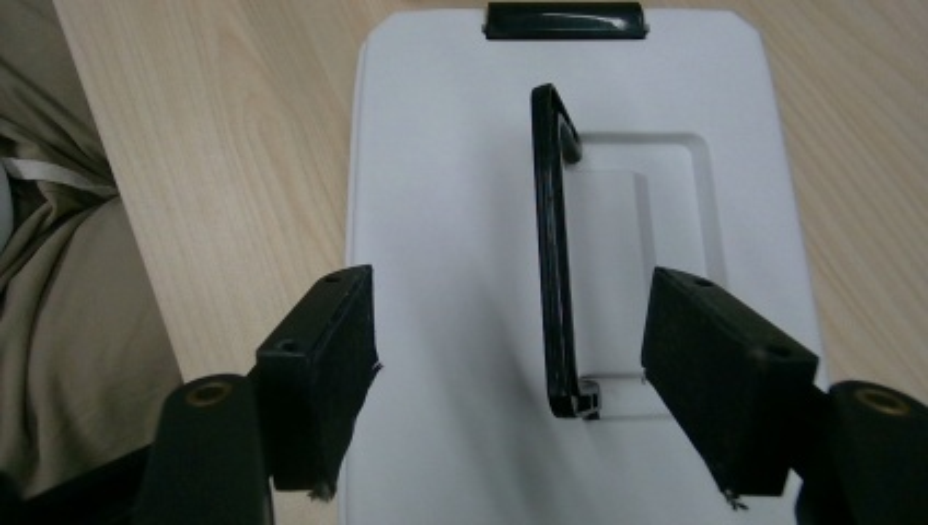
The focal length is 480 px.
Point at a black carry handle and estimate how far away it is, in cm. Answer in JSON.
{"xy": [572, 390], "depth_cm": 13.8}
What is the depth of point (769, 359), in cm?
6.9
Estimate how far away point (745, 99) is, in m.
0.203
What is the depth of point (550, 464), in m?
0.170
